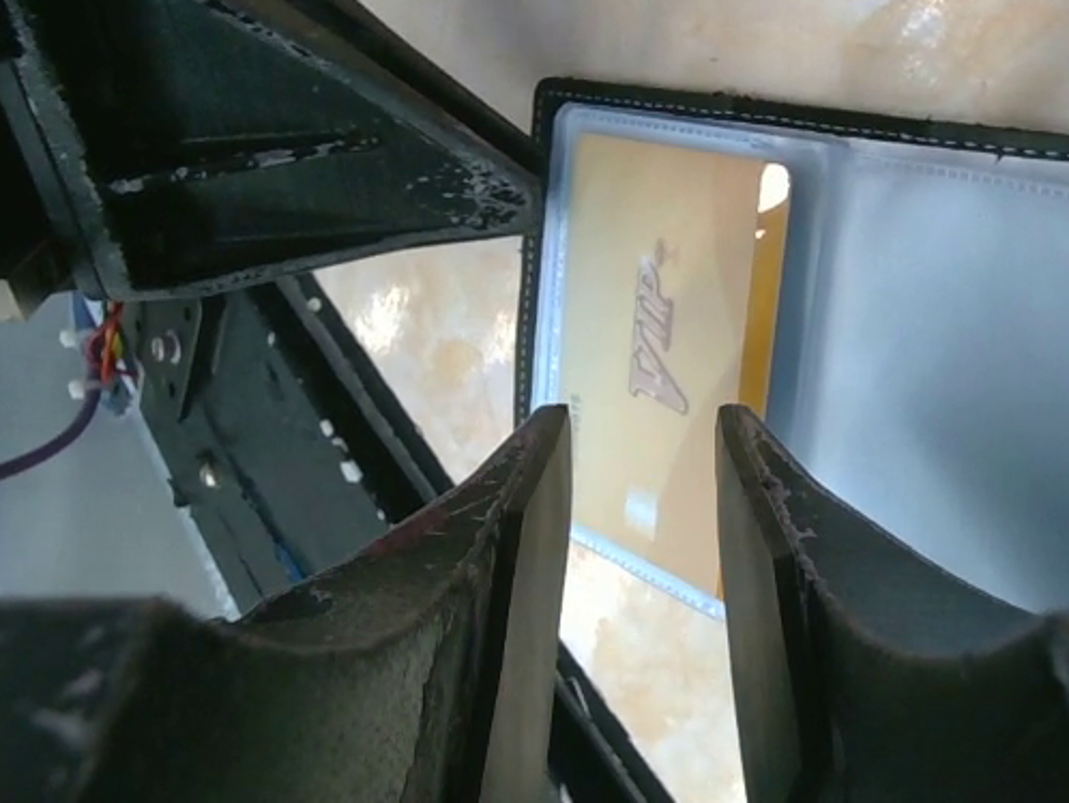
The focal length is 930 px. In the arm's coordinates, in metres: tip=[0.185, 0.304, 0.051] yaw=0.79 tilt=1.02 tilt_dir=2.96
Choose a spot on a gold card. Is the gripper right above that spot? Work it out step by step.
Gold card: pixel (677, 213)
Spot straight below the gripper: (783, 391)
Offset right in the picture: about -0.018 m
Offset up in the picture: about 0.033 m
Picture right, in the arm's axes = (cos(yaw), sin(yaw)) = (cos(0.79), sin(0.79)) = (0.704, 0.710)
Picture up, in the arm's axes = (-sin(yaw), cos(yaw)) = (-0.710, 0.704)
Move = offset right * picture right + offset up * picture up = -0.018 * (0.704, 0.710) + 0.033 * (-0.710, 0.704) = (-0.036, 0.010) m
New position = tip + move = (0.185, 0.304) + (-0.036, 0.010) = (0.149, 0.314) m
Length of the move = sqrt((-0.036)^2 + 0.010^2) = 0.037 m
Lined up (within 0.02 m)? 0.037 >= 0.02, so no
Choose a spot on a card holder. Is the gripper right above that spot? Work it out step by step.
Card holder: pixel (1067, 299)
Spot straight below the gripper: (783, 391)
Offset right in the picture: about 0.055 m
Offset up in the picture: about 0.022 m
Picture right, in the arm's axes = (cos(yaw), sin(yaw)) = (cos(0.79), sin(0.79)) = (0.704, 0.710)
Picture up, in the arm's axes = (-sin(yaw), cos(yaw)) = (-0.710, 0.704)
Move = offset right * picture right + offset up * picture up = 0.055 * (0.704, 0.710) + 0.022 * (-0.710, 0.704) = (0.023, 0.055) m
New position = tip + move = (0.185, 0.304) + (0.023, 0.055) = (0.208, 0.359) m
Length of the move = sqrt(0.023^2 + 0.055^2) = 0.060 m
Lined up (within 0.02 m)? 0.060 >= 0.02, so no
